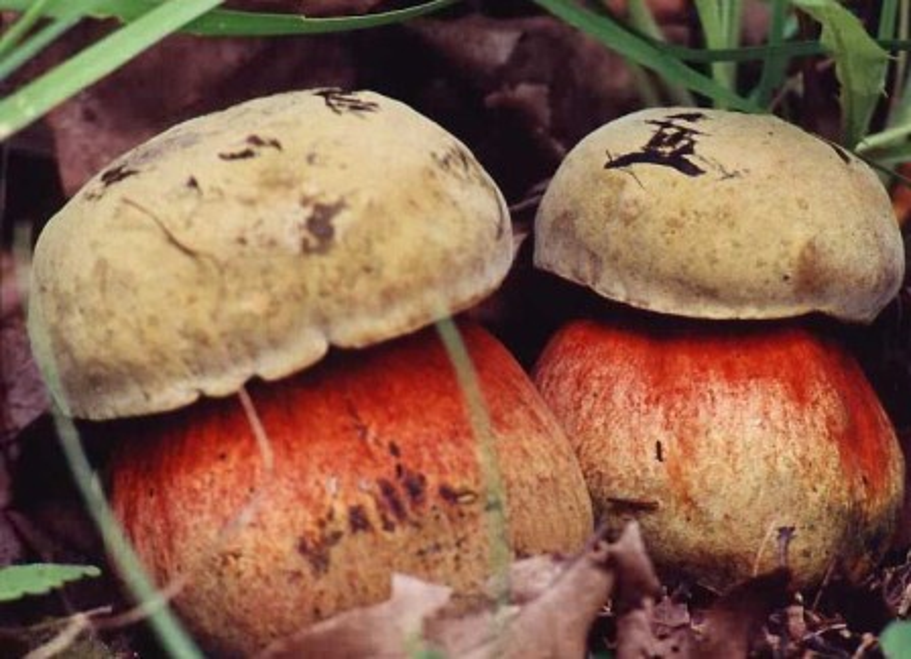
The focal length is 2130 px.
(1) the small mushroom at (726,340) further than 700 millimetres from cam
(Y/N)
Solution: N
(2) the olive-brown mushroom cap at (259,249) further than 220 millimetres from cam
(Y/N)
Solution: Y
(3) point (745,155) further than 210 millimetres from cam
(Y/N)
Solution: Y
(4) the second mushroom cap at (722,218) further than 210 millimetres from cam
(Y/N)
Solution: Y
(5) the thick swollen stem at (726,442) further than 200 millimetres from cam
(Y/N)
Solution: Y
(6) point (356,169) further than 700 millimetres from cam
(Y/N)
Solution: N
